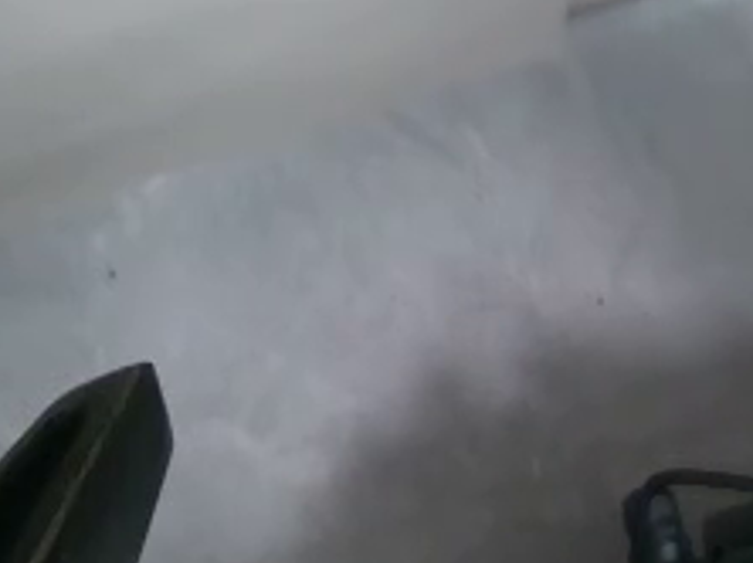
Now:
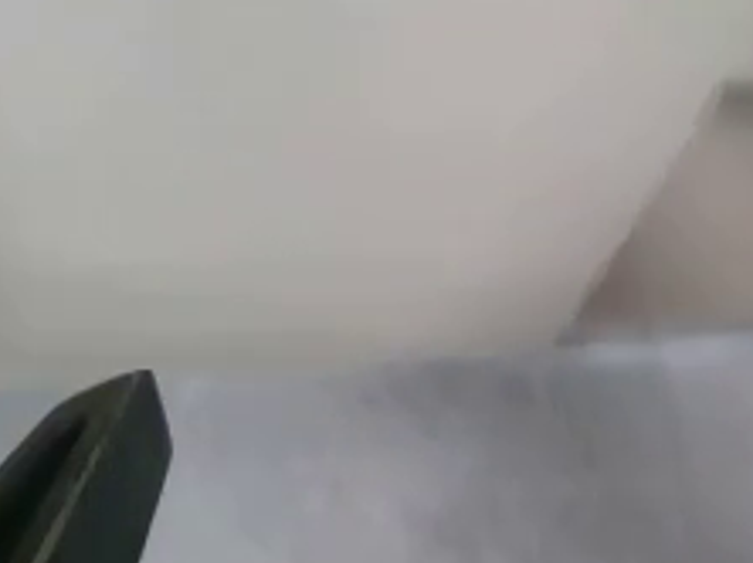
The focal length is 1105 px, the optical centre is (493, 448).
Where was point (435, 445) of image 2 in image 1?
[458, 178]
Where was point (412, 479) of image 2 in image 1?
[437, 226]
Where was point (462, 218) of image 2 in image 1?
out of view
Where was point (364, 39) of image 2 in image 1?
out of view
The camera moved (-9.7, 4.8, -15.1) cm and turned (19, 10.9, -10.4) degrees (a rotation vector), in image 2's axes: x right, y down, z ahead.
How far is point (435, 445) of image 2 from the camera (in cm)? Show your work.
Same point in image 1: (458, 178)
Lens distortion: small
Corrected for the turn = (458, 178) rotated by (-19, -10.9, 10.4) degrees = (263, 526)
Shift in x = 263 - 435 = -172 px
Pixels from centre = 263 - 493 = -230 px
Depth = (focal length · move right - pixels from centre · move ahead) / shift = (1105 · (-9.7) - (-230) · (-15.1)) / (-172) = (-10718.5 - 3473) / (-172) = -14191.5 / (-172) = 82.5 cm
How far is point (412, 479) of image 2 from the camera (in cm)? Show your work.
Same point in image 1: (437, 226)
Lens distortion: small
Corrected for the turn = (437, 226) rotated by (-19, -10.9, 10.4) degrees = (231, 568)
Shift in x = 231 - 412 = -181 px
Pixels from centre = 231 - 493 = -262 px
Depth = (focal length · move right - pixels from centre · move ahead) / shift = (1105 · (-9.7) - (-262) · (-15.1)) / (-181) = (-10718.5 - 3956.2) / (-181) = -14674.7 / (-181) = 81.1 cm
